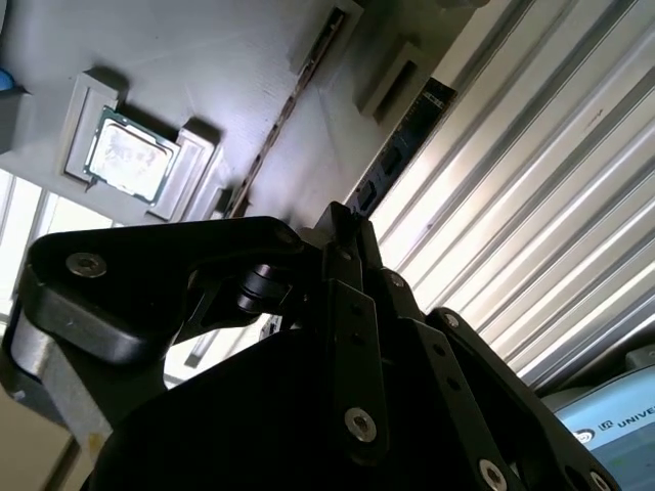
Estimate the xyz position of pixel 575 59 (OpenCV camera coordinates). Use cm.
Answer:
(12.0, -8.9, 19.3)

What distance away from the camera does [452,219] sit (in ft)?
0.77

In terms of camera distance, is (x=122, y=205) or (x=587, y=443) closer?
(x=122, y=205)

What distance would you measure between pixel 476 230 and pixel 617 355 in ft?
0.55

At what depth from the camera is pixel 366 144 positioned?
0.21 meters

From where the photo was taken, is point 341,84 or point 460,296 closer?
point 341,84

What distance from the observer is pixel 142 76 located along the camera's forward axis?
0.613ft

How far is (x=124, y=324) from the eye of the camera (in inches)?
2.65

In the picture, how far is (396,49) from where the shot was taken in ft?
0.61

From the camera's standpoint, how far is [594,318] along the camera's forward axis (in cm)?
27.8

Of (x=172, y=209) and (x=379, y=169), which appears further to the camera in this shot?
(x=172, y=209)

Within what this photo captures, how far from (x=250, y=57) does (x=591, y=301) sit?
0.856 ft

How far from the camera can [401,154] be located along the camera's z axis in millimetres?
138

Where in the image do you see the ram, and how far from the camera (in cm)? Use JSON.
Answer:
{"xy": [401, 139], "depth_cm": 13.9}

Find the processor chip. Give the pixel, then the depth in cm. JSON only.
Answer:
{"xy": [129, 153], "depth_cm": 19.4}

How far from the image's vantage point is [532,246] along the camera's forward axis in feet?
0.81

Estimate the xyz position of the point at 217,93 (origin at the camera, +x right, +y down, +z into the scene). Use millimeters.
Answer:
(-52, -72, 192)

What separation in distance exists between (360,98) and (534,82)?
8.7 centimetres

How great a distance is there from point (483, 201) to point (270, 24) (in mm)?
145
